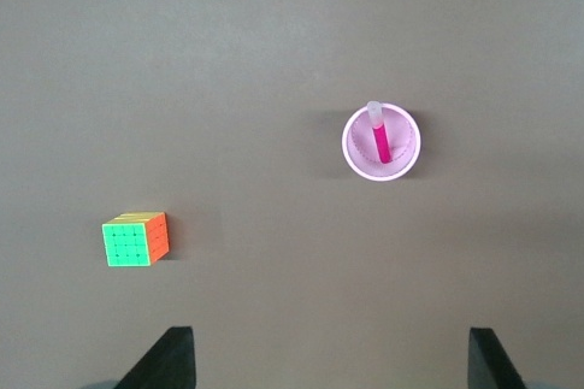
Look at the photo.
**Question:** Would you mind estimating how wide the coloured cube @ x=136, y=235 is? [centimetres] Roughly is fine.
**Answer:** 8

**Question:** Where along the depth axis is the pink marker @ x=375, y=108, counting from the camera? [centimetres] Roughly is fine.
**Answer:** 53

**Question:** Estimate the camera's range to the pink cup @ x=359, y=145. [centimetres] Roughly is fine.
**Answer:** 62

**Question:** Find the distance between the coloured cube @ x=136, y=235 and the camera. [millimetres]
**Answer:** 614

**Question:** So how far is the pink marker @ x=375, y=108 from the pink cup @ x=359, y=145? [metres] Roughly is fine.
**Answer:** 0.10

